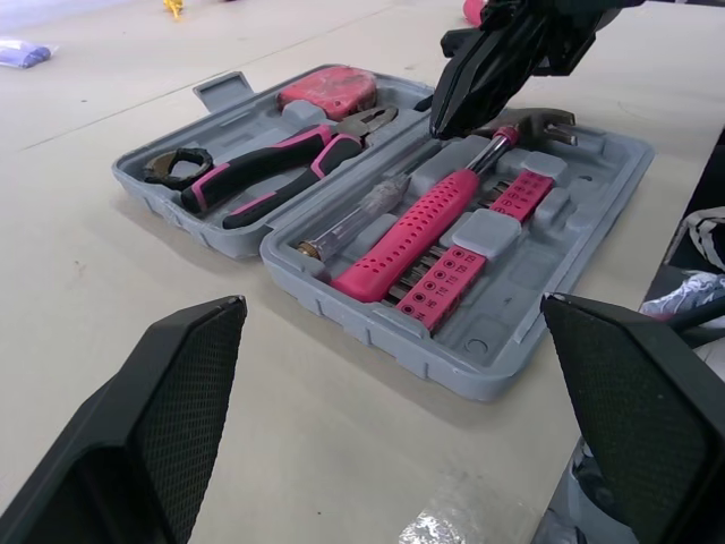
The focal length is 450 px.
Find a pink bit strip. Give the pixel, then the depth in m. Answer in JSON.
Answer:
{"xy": [453, 279], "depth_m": 0.178}

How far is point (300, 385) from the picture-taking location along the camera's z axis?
0.524ft

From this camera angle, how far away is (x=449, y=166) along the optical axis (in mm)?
246

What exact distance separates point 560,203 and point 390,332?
11.9 cm

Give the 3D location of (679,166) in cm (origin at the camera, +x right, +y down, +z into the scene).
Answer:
(18.6, -6.3, 25.8)

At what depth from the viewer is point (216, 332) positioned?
85 mm

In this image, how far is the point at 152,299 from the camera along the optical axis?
0.20 m

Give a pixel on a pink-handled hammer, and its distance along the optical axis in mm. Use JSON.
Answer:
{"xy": [419, 226], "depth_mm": 198}

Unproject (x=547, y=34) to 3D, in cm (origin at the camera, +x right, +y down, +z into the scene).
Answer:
(8.8, -11.4, 20.9)

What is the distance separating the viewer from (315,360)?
16.8 cm

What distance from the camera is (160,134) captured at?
12.71 inches

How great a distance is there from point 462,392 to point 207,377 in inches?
3.70

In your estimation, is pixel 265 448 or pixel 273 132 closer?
pixel 265 448

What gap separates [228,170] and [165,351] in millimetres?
188

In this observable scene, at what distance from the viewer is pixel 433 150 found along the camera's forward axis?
0.26 m

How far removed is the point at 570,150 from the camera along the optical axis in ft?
0.86

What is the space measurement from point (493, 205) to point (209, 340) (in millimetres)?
170

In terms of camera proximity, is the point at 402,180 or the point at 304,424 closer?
the point at 304,424

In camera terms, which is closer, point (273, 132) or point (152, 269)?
point (152, 269)
